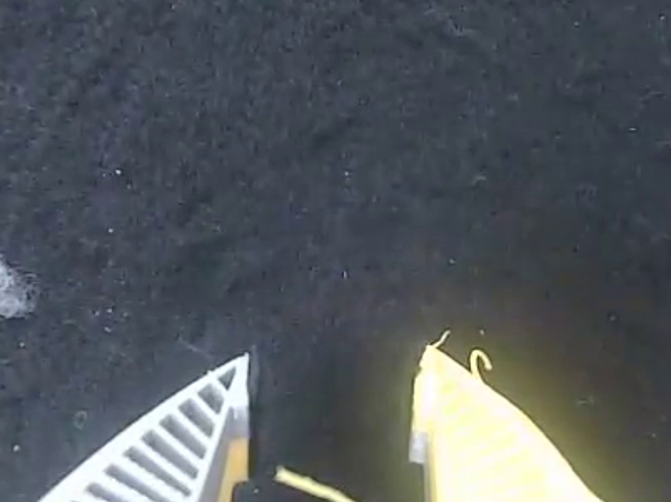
Would point 202,162 be more than 0.091 metres from the camera in this shot? Answer: yep
Let me know the depth of point 80,80. (in m) Answer: 0.172 metres
Along the viewing direction, how far away is point 44,484 in m? Answer: 0.148 metres
Determine the distance from point 20,364 to point 202,162. (in m) Answer: 0.058 metres
what is distance of point 90,307 to the camera
(in m) Answer: 0.158 metres
Checking: how far is point 90,307 from point 44,484 in m? Answer: 0.036 metres
Not the pixel distance, the real one: how far is point 284,276 from point 511,432 in m? Answer: 0.074 metres
